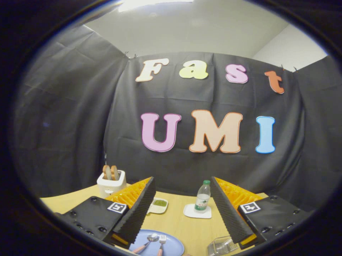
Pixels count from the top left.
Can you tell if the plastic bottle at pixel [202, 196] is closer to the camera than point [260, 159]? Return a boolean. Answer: True
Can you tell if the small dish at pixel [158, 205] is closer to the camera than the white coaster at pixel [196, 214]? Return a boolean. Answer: False
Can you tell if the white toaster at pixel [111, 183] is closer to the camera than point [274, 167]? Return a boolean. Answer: True
